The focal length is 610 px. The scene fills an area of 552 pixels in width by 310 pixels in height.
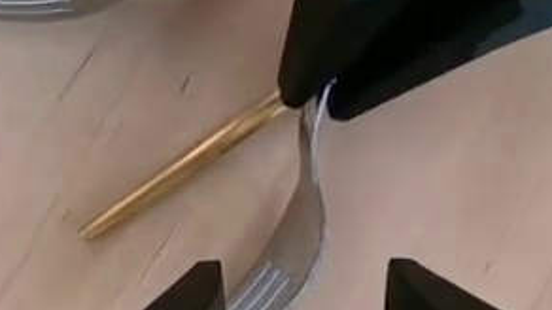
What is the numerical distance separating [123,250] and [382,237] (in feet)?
0.240

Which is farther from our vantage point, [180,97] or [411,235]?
[411,235]

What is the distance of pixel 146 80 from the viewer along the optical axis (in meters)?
0.156

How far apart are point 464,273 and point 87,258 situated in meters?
0.110

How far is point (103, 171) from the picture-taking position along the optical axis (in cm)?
15.3

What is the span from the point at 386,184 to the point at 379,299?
34mm

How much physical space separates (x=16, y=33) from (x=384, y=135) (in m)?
0.101

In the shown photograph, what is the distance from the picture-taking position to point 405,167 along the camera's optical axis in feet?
0.586

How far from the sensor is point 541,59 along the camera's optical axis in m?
0.191

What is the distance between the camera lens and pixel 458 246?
0.184m

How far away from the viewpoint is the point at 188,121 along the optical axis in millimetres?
160

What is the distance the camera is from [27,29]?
0.147 m

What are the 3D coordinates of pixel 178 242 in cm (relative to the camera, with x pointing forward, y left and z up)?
(16.0, 2.6, -2.3)

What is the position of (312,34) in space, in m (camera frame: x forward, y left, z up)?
(0.136, -0.008, 0.026)

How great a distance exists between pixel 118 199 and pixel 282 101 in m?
0.049

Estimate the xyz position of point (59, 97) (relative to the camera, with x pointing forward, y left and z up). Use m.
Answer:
(0.150, 0.054, 0.014)

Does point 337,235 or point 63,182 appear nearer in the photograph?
point 63,182

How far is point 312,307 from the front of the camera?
0.171 m

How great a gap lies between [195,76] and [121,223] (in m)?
0.043

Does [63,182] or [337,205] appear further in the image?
[337,205]

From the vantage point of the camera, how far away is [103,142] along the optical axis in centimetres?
15.3
